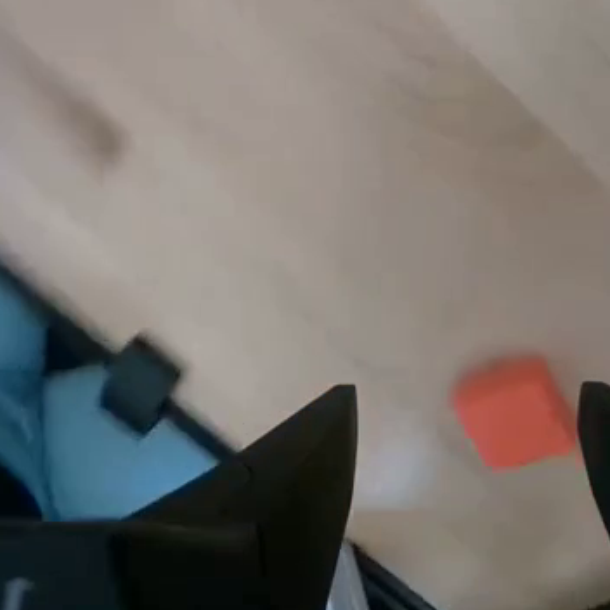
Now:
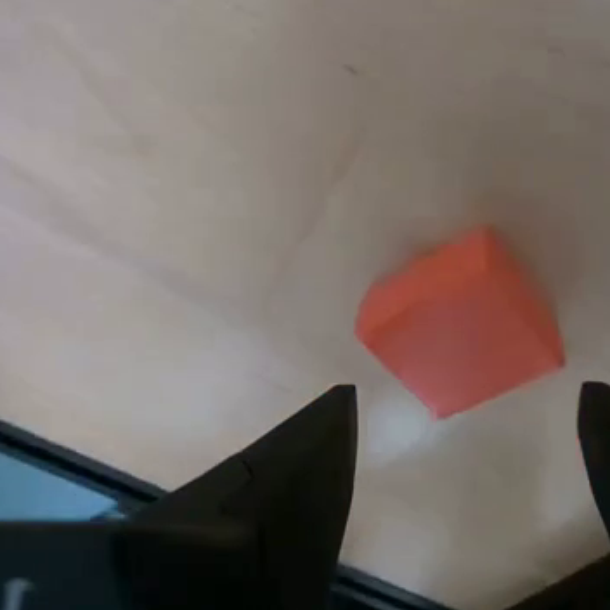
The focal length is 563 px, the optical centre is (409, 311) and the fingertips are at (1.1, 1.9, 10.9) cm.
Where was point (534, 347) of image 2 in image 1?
[558, 433]
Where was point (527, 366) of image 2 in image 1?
[556, 442]
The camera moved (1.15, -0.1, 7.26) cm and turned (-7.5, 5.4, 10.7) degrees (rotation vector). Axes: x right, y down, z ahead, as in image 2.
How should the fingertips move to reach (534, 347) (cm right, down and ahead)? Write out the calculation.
In image 1: (558, 433)
Lens distortion: small, but the parallax is too slight for a reliable depth
Estimated depth ≈ 10.7 cm
Right of the camera = (x - centre x) × depth / focal length = (534 - 409) × 10.7 / 563 = 2.4 cm
Down from the camera = (y - centre y) × depth / focal length = (347 - 311) × 10.7 / 563 = 0.7 cm
Offset = (right, down, depth) - fingertips = (2.4, 0.7, 10.7) - (1.1, 1.9, 10.9) = (1.3, -1.2, -0.2) cm
If I closed now, would that point be between the fingertips? maybe
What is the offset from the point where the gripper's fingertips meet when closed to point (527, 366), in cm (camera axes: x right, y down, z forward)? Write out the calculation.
In image 1: (556, 442)
Lens distortion: small
With the camera's turn undone = (556, 442) rotated by (7.5, -5.4, -10.7) degrees = (513, 341)
Parallax in y = 341 - 366 = -25 px
Pixels from centre = 341 - 311 = 30 px
Depth = (focal length × move down - pixels from centre × move ahead) / parallax = (563 × (-0.1) - 30 × 7.26) / (-25) = (-56.3 - 217.8) / (-25) = -274.1 / (-25) = 11.0 cm
Right of the camera = (x - centre x) × depth / focal length = (527 - 409) × 11.0 / 563 = 2.3 cm
Down from the camera = (y - centre y) × depth / focal length = (366 - 311) × 11.0 / 563 = 1.1 cm
Offset = (right, down, depth) - fingertips = (2.3, 1.1, 11.0) - (1.1, 1.9, 10.9) = (1.2, -0.8, 0.1) cm
If I closed now, would that point be between the fingertips? yes
